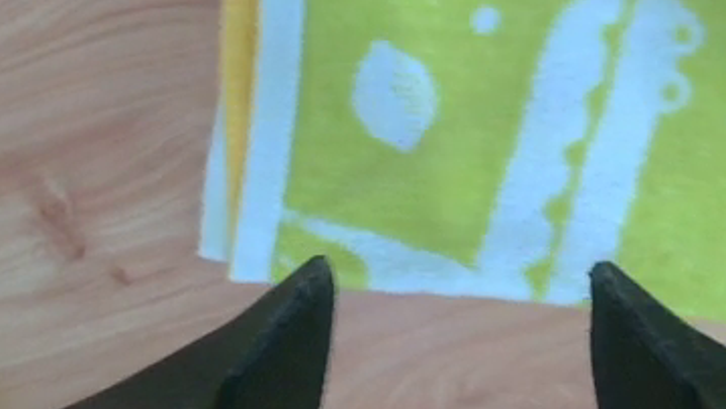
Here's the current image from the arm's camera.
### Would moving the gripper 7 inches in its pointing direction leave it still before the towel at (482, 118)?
no

